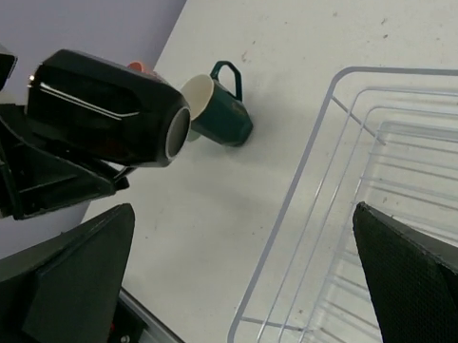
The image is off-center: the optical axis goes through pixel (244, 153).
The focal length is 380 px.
Could you estimate how far the teal mug is from the gripper's fingertips in each direction? Please give signed x, y, z in cm, where the axes are x right, y down, z forward.
Answer:
(-3.2, -6.8, 38.9)
